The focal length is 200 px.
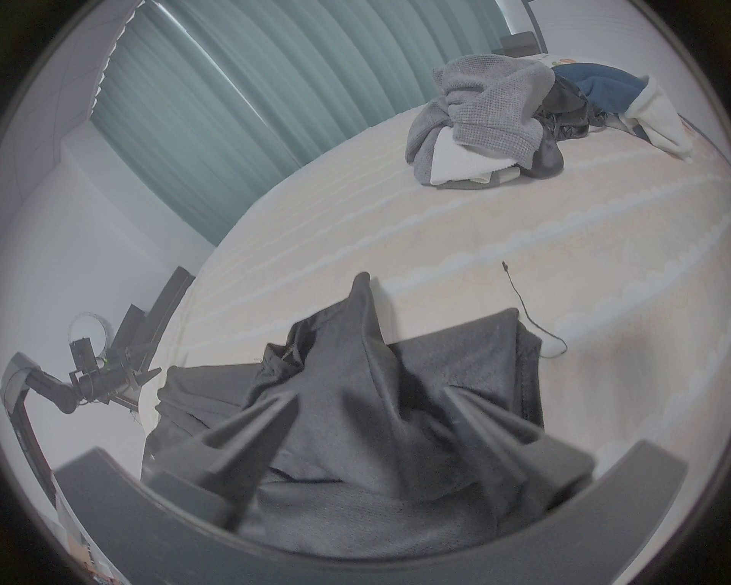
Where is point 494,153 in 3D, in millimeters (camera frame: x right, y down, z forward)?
(125, -133, 144)

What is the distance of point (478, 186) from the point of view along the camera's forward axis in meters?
0.182

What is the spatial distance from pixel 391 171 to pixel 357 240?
18.1 centimetres

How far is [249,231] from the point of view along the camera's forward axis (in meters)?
0.677

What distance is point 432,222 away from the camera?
0.188 m

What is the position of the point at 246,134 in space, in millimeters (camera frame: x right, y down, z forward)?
(-863, -1144, 1055)

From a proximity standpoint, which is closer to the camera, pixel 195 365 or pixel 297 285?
pixel 297 285

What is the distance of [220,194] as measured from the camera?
1449mm

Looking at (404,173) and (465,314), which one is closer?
(465,314)

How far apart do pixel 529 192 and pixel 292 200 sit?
61.8cm

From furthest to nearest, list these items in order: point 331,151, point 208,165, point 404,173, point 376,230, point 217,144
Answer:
1. point 208,165
2. point 217,144
3. point 331,151
4. point 404,173
5. point 376,230

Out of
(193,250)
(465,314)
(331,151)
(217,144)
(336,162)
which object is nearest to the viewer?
(465,314)

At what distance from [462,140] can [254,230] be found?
0.680 meters

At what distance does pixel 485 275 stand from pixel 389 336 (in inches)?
3.28

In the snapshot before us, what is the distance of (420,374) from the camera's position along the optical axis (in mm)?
118

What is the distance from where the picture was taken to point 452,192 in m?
0.201

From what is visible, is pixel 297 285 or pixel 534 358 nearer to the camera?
pixel 534 358

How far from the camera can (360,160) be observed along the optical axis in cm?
47.2

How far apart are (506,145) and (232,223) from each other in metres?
2.275

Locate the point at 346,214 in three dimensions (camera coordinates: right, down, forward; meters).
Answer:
(-0.029, -0.123, 0.298)

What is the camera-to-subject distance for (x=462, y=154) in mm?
169

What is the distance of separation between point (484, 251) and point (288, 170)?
164.2cm

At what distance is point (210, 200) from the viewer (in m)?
1.488
